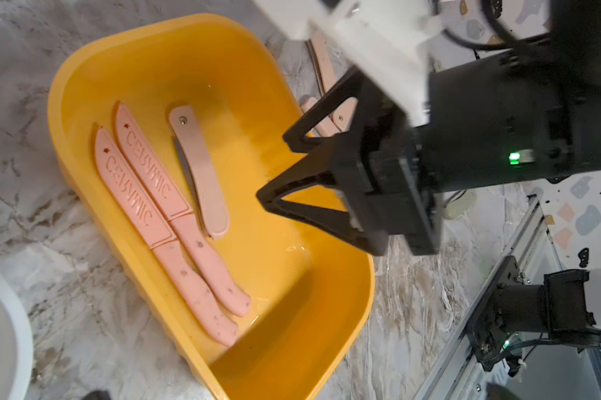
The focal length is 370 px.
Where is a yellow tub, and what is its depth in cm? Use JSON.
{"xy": [195, 61], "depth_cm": 28.1}
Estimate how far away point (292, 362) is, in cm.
27.7
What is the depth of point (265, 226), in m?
0.321
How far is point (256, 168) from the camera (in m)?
0.325
